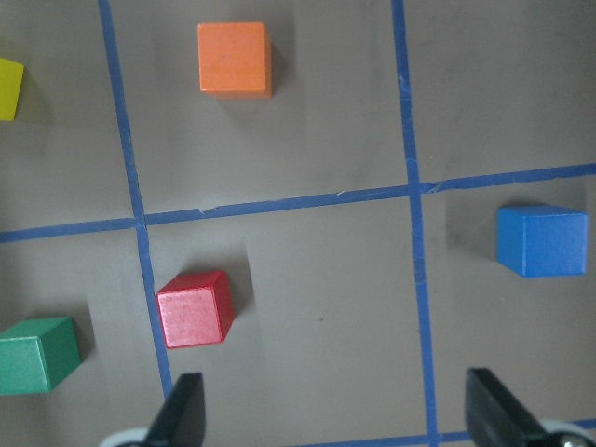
Which way, and how far, should the hand shift sideways to be centered on the red block at (x=196, y=306)? (in inches) Count right as positive.

-3.7

How far is the fingertip position from the green block at (x=38, y=348)? (in inches)

11.9

The yellow block at (x=11, y=70) closer than 30in to the fingertips? Reply YES or NO.

YES

What planar nudge makes the fingers point straight at the blue block at (x=541, y=239)? (in inches) Count right and down as positive.

6.8, -1.0

How much more must the gripper move forward for its fingers to be level with the red block at (x=196, y=306)? (in inches)

7.2

